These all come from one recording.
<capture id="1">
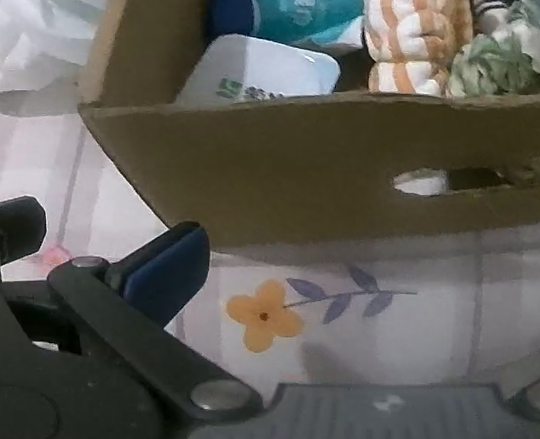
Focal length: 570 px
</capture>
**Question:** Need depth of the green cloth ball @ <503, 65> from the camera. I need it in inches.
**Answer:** The range from the camera to the green cloth ball @ <503, 65> is 8.6 inches.

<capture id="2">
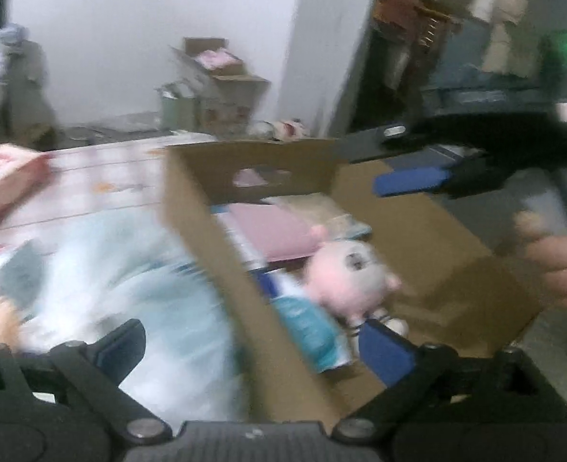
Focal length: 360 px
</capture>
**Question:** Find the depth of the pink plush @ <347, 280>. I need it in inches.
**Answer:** From the look of it, the pink plush @ <347, 280> is 13.7 inches from the camera.

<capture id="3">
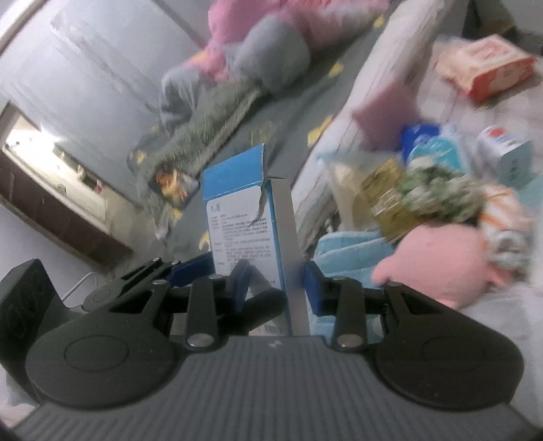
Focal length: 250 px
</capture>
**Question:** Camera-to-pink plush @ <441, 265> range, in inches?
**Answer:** Along the camera's viewing axis, the pink plush @ <441, 265> is 6.8 inches out.

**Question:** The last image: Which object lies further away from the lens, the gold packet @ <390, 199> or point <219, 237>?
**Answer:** Of the gold packet @ <390, 199> and point <219, 237>, the one farther from the camera is the gold packet @ <390, 199>.

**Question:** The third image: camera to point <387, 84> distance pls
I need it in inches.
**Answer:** Relative to the camera, point <387, 84> sits at a depth of 11.9 inches.

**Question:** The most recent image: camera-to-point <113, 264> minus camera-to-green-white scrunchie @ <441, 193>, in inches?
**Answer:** The depth gap between the green-white scrunchie @ <441, 193> and the farther point <113, 264> is 84.1 inches.

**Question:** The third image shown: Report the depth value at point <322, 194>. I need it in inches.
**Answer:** Relative to the camera, point <322, 194> sits at a depth of 12.7 inches.

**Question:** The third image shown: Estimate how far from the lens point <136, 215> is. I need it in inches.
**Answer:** From where the picture was taken, point <136, 215> is about 102.3 inches away.

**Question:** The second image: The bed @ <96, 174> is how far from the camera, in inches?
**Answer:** The camera sees the bed @ <96, 174> at a depth of 20.7 inches.

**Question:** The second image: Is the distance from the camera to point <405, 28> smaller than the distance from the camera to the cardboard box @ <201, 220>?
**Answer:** no

